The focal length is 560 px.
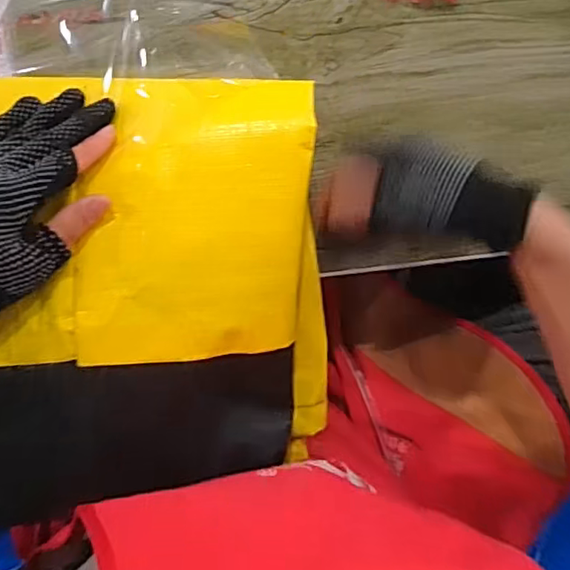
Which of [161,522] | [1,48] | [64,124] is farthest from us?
[1,48]

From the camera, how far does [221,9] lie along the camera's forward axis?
1.313 ft

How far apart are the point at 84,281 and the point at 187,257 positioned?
0.062 metres

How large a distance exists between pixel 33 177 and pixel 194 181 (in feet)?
0.313

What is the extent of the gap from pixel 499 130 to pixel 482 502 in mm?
285

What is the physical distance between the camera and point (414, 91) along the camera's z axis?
43.3 centimetres

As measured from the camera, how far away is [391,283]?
57.0 cm

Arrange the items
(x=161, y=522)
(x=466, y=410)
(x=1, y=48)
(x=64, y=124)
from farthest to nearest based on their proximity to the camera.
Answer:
1. (x=466, y=410)
2. (x=1, y=48)
3. (x=64, y=124)
4. (x=161, y=522)

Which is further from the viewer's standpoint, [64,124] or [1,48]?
[1,48]

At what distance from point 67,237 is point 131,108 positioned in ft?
0.304

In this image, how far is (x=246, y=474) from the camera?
1.114ft

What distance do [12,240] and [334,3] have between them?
29.8 cm

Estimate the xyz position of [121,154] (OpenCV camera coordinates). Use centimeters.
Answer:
(-10.5, -8.4, 33.7)

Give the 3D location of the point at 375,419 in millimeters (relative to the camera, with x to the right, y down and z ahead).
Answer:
(69, 99, 519)

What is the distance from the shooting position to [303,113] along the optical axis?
0.348 meters

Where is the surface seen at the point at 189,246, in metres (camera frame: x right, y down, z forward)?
(-0.060, -0.027, 0.341)

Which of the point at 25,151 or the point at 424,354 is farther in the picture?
the point at 424,354

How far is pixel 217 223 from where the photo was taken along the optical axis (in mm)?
343

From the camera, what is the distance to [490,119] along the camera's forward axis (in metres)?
0.444

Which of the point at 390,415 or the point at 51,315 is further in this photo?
the point at 390,415

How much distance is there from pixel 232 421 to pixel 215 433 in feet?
0.040

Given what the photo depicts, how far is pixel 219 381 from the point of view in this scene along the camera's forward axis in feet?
1.152

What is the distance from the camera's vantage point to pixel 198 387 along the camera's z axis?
345mm
